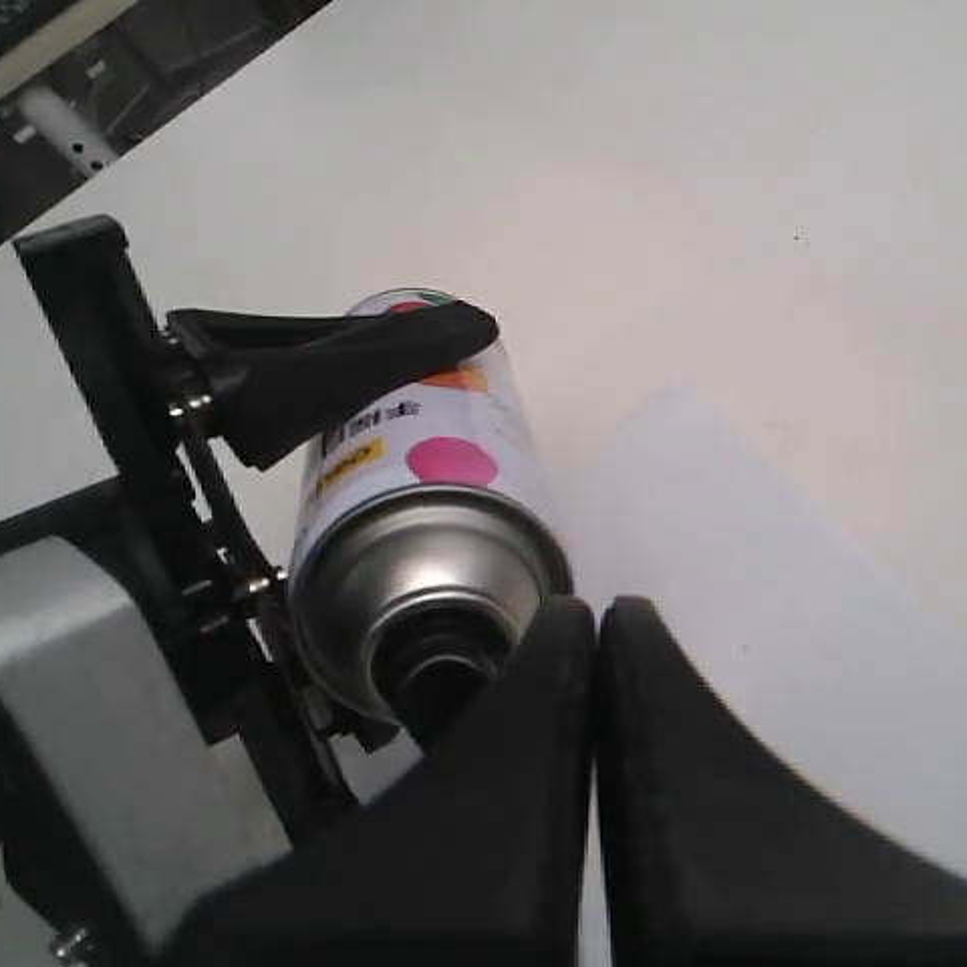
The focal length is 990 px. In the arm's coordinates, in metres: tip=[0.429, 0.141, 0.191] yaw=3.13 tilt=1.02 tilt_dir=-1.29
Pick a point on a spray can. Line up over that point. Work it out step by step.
Spray can: pixel (426, 565)
Spot straight below the gripper: (889, 956)
Error right in the picture ~ -0.055 m
Error up in the picture ~ 0.052 m
Picture right, in the arm's axes = (cos(yaw), sin(yaw)) = (cos(3.13), sin(3.13)) = (-1.000, 0.012)
Picture up, in the arm's axes = (-sin(yaw), cos(yaw)) = (-0.012, -1.000)
Move = error right * picture right + error up * picture up = -0.055 * (-1.000, 0.012) + 0.052 * (-0.012, -1.000) = (0.054, -0.053) m
Target = tip + move = (0.429, 0.141) + (0.054, -0.053) = (0.483, 0.088) m
Length of the move = sqrt(0.054**2 + (-0.053)**2) = 0.076 m
Already lined up (within 0.02 m)? 0.076 >= 0.02, so no
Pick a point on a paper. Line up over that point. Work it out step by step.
Paper: pixel (814, 645)
Spot straight below the gripper: (889, 956)
Error right in the picture ~ -0.009 m
Error up in the picture ~ 0.094 m
Picture right, in the arm's axes = (cos(yaw), sin(yaw)) = (cos(3.13), sin(3.13)) = (-1.000, 0.012)
Picture up, in the arm's axes = (-sin(yaw), cos(yaw)) = (-0.012, -1.000)
Move = error right * picture right + error up * picture up = -0.009 * (-1.000, 0.012) + 0.094 * (-0.012, -1.000) = (0.008, -0.094) m
Target = tip + move = (0.429, 0.141) + (0.008, -0.094) = (0.437, 0.047) m
Length of the move = sqrt(0.008**2 + (-0.094)**2) = 0.094 m
Already lined up (within 0.02 m)? 0.094 >= 0.02, so no
